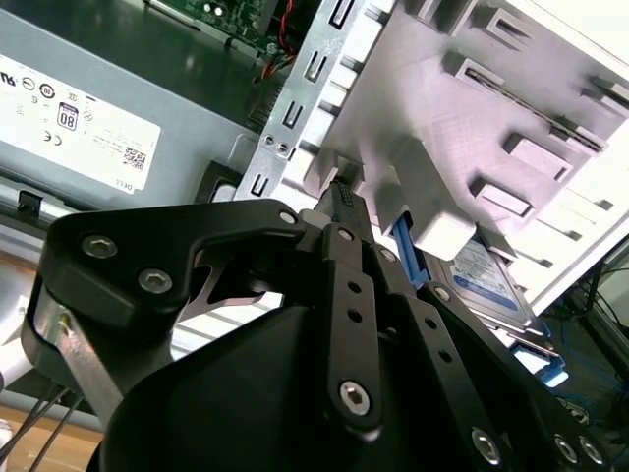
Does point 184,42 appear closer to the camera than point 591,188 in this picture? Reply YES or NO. YES
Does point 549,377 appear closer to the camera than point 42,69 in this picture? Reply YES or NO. NO
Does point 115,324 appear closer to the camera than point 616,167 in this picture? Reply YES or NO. YES
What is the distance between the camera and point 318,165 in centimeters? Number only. 35.5
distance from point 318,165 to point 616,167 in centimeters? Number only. 27.3
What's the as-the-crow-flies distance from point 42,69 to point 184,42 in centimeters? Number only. 9.9
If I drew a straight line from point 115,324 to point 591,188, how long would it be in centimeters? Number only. 42.3
